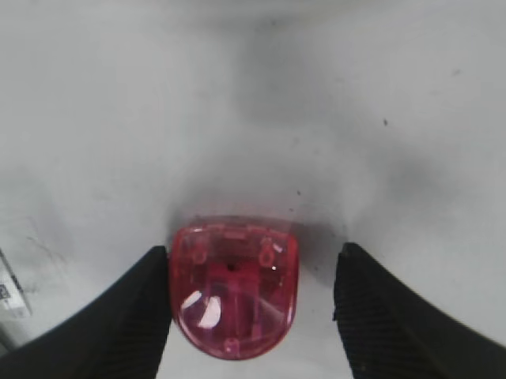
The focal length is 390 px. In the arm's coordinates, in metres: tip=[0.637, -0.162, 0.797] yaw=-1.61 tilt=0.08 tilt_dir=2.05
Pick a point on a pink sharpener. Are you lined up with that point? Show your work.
Pink sharpener: at (234, 286)
Spot straight below the gripper: (251, 256)
Gap right in the picture ≈ -0.005 m
Gap up in the picture ≈ 0.000 m
Picture right, in the arm's axes = (cos(yaw), sin(yaw)) = (cos(-1.61), sin(-1.61)) = (-0.039, -0.999)
Picture up, in the arm's axes = (-sin(yaw), cos(yaw)) = (0.999, -0.039)
Move = gap right × picture right + gap up × picture up = -0.005 × (-0.039, -0.999) + 0.000 × (0.999, -0.039) = (0.000, 0.005) m
Goal = tip + move = (0.637, -0.162) + (0.000, 0.005) = (0.637, -0.157) m
Distance to move = √(0.000² + 0.005²) = 0.005 m
Lined up (within 0.02 m)? 0.005 < 0.02, so yes
